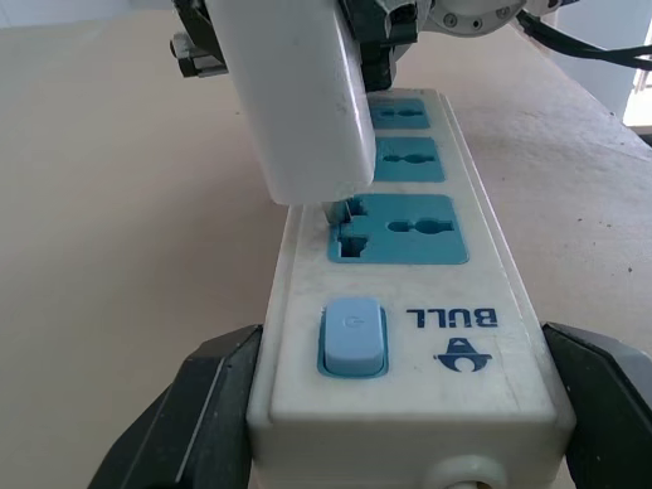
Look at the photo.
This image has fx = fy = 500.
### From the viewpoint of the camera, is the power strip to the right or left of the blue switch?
right

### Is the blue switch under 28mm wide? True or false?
true

